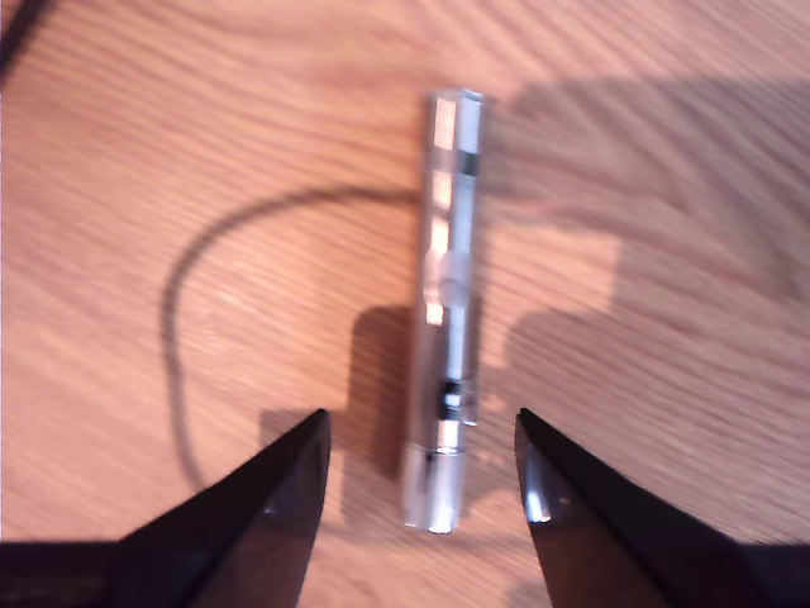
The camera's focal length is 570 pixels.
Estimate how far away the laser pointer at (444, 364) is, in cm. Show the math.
True size: about 11.1 cm
Endpoints: (432, 532), (464, 89)
Size in the image = sqrt((464 - 432)^2 + (532 - 89)^2) = 444 px
Distance = focal length * true size / size in the image = 570 * 11.1 / 444 = 14.2 cm
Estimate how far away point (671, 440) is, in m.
0.16
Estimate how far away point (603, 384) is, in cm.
16.1
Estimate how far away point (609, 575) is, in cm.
8.5
